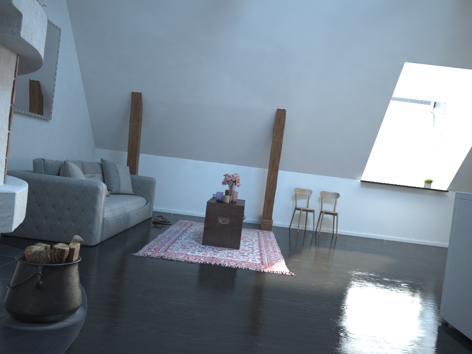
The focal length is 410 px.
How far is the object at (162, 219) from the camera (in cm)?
591.3
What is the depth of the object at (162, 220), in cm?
575.5
